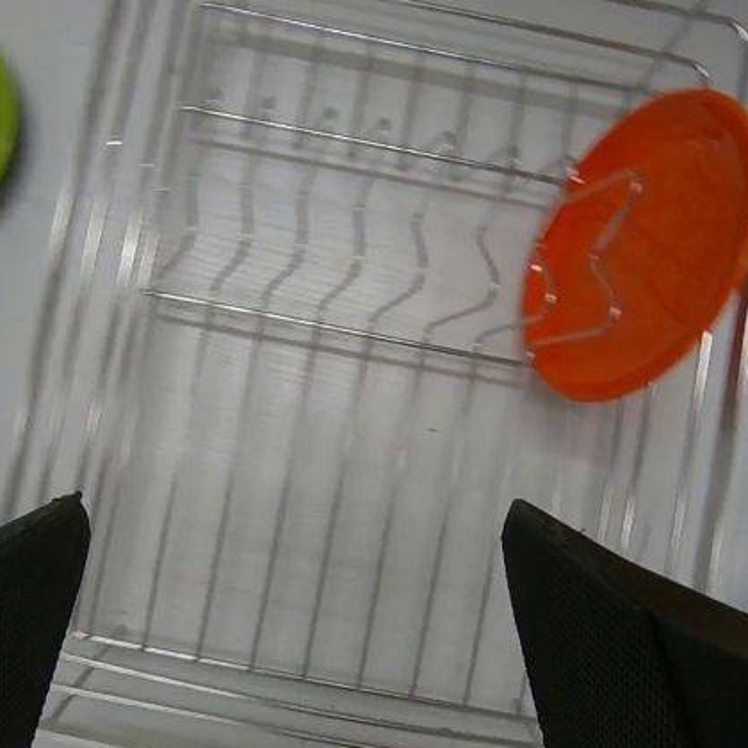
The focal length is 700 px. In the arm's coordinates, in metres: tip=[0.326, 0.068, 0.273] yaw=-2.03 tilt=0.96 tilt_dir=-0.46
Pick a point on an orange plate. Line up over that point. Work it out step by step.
Orange plate: at (647, 241)
Going straight down, the gripper lands at: (310, 496)
Gap right in the picture ≈ 0.159 m
Gap up in the picture ≈ 0.123 m
Picture right, in the arm's axes = (cos(yaw), sin(yaw)) = (cos(-2.03), sin(-2.03)) = (-0.443, -0.896)
Picture up, in the arm's axes = (-sin(yaw), cos(yaw)) = (0.896, -0.443)
Move = gap right × picture right + gap up × picture up = 0.159 × (-0.443, -0.896) + 0.123 × (0.896, -0.443) = (0.040, -0.197) m
Target = tip + move = (0.326, 0.068) + (0.040, -0.197) = (0.366, -0.129) m
Length of the move = √(0.040² + (-0.197)²) = 0.201 m
Lined up before moving (within 0.02 m)? 0.201 ≥ 0.02, so no
